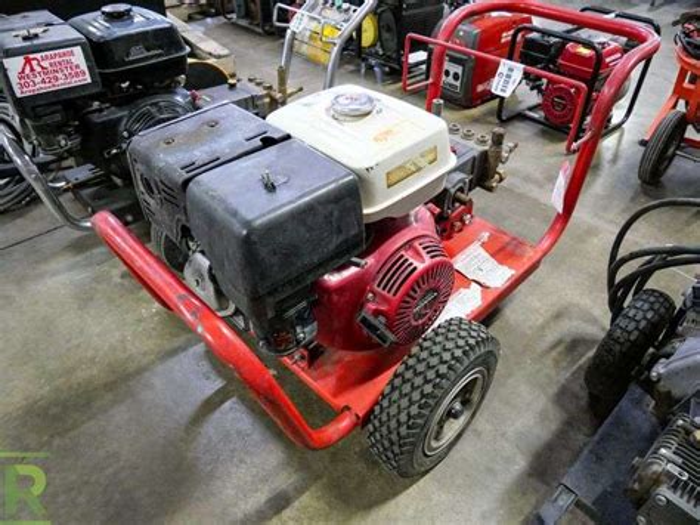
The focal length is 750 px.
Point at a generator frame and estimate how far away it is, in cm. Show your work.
Location: (589, 83)
Edge pixels: (501, 122), (652, 19)
Size in pixels = √((652 − 501)² + (122 − 19)²) = 183 px
Physical size ≈ 53.0 cm
Distance = focal length × physical size ÷ size in pixels = 750 × 53.0 ÷ 183 = 217.2 cm
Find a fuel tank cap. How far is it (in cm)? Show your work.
Location: (352, 105)
Edge pixels: (331, 108), (375, 102)
Size in pixels = √((375 − 331)² + (108 − 102)²) = 44 px
Physical size ≈ 7.1 cm
Distance = focal length × physical size ÷ size in pixels = 750 × 7.1 ÷ 44 = 121.0 cm
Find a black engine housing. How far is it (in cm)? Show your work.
Location: (250, 210)
Edge pixels: (164, 124), (321, 275)
Size in pixels = √((321 − 164)² + (275 − 124)²) = 218 px
Physical size ≈ 30.2 cm
Distance = focal length × physical size ÷ size in pixels = 750 × 30.2 ÷ 218 = 103.9 cm
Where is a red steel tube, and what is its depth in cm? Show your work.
Location: (219, 336)
Edge pixels: (95, 218), (334, 442)
Size in pixels = √((334 − 95)² + (442 − 218)²) = 328 px
Physical size ≈ 46.6 cm
Distance = focal length × physical size ÷ size in pixels = 750 × 46.6 ÷ 328 = 106.6 cm
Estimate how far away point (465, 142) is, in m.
1.526
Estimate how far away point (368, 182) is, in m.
1.104
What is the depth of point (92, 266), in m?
1.826
